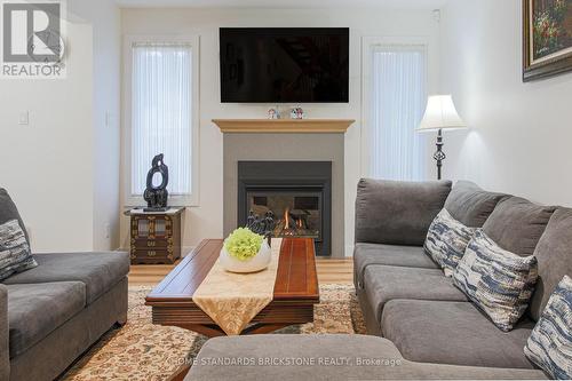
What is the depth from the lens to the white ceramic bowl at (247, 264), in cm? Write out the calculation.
Opposite edges: (220, 263), (271, 253)
Actual size across the line of sight ≈ 28.5 cm
Size in the image = sqrt((271 - 220)^2 + (263 - 253)^2) = 52 px
Focal length ≈ 430 px
Depth = focal length * actual size / size in the image = 430 * 28.5 / 52 = 235.7 cm
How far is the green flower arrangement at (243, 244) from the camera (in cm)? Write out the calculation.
Opposite edges: (227, 236), (258, 252)
Actual size across the line of sight ≈ 18.8 cm
Size in the image = sqrt((258 - 227)^2 + (252 - 236)^2) = 35 px
Depth = focal length * actual size / size in the image = 430 * 18.8 / 35 = 231.0 cm
